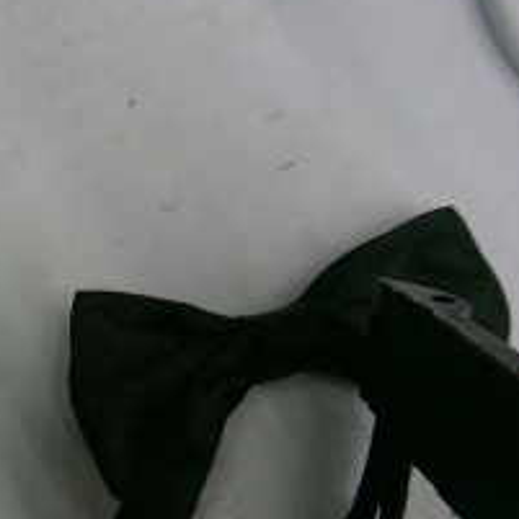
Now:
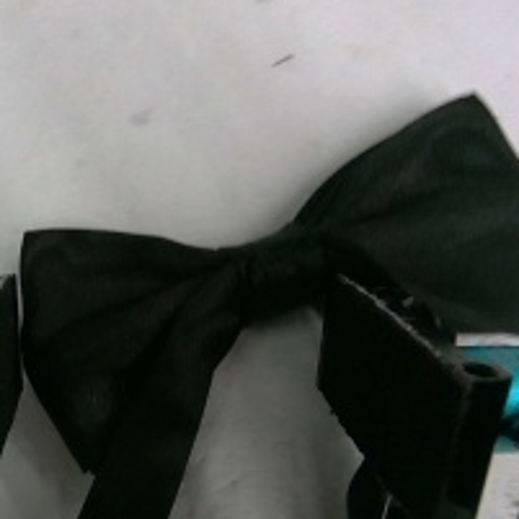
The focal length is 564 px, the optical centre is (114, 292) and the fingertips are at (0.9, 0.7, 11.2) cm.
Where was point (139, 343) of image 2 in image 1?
[165, 390]
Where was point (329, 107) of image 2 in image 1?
[325, 205]
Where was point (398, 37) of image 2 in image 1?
[381, 152]
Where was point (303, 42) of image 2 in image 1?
[303, 153]
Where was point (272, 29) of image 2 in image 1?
[278, 142]
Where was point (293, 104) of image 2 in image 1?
[294, 202]
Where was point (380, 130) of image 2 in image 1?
[367, 226]
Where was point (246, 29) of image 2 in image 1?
[257, 141]
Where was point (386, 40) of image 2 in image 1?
[371, 153]
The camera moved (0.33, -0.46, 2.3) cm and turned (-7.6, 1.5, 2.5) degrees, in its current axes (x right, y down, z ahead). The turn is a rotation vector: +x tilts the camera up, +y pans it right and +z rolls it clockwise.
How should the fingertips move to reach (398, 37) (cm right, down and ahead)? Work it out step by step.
In image 1: (381, 152)
Lens distortion: small
Corrected for the turn = (381, 152) rotated by (7.6, -1.5, -2.5) degrees = (366, 60)
Parallax in x = 366 − 398 = -32 px
Pixels from centre = 366 − 114 = 252 px
Depth = (focal length × move right − pixels from centre × move ahead) ÷ parallax = (564 × 0.33 − 252 × 2.3) ÷ (-32) = (186.12 − 579.6) ÷ (-32) = -393.48 ÷ (-32) = 12.3 cm
Right of the camera = (x − centre x) × depth ÷ focal length = (398 − 114) × 12.3 ÷ 564 = 6.2 cm
Down from the camera = (y − centre y) × depth ÷ focal length = (37 − 292) × 12.3 ÷ 564 = -5.6 cm
Offset = (right, down, depth) − fingertips = (6.2, -5.6, 12.3) − (0.9, 0.7, 11.2) = (5.3, -6.3, 1.1) cm
Between the fingers? no
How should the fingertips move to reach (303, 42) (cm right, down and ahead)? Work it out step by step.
In image 1: (303, 153)
Lens distortion: small
Corrected for the turn = (303, 153) rotated by (7.6, -1.5, -2.5) degrees = (286, 64)
Parallax in y = 64 − 42 = 22 px
Pixels from centre = 64 − 292 = -228 px
Depth = (focal length × move down − pixels from centre × move ahead) ÷ parallax = (564 × (-0.46) − (-228) × 2.3) ÷ 22 = (-259.44 − (-524.4)) ÷ 22 = 264.96 ÷ 22 = 12.0 cm
Right of the camera = (x − centre x) × depth ÷ focal length = (303 − 114) × 12.0 ÷ 564 = 4.0 cm
Down from the camera = (y − centre y) × depth ÷ focal length = (42 − 292) × 12.0 ÷ 564 = -5.3 cm
Offset = (right, down, depth) − fingertips = (4.0, -5.3, 12.0) − (0.9, 0.7, 11.2) = (3.1, -6.0, 0.8) cm
Between the fingers? no
